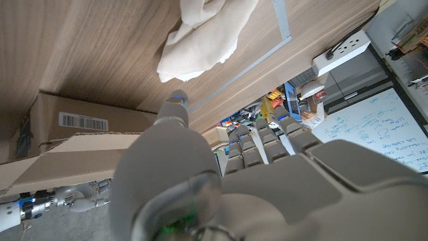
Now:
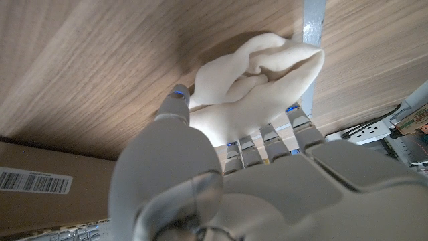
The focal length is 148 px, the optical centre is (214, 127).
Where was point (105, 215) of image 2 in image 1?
hidden
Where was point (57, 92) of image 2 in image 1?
[84, 41]
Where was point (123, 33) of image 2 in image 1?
out of view
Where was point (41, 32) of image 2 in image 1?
out of view
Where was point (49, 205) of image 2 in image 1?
hidden
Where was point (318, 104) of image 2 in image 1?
[294, 22]
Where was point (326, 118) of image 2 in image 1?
[307, 38]
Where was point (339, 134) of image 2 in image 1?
[324, 54]
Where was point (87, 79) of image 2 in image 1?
[102, 24]
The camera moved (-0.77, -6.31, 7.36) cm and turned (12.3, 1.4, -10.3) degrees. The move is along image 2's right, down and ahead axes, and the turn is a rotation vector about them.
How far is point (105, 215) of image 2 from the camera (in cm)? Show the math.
In image 1: hidden, so can't triangulate
Depth by eye ≈ 26.0 cm
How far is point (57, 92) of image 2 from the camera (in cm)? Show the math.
In image 1: (84, 41)
Lens distortion: small, but non-square pixels can throw off triangulation
Depth by eye ≈ 15.3 cm
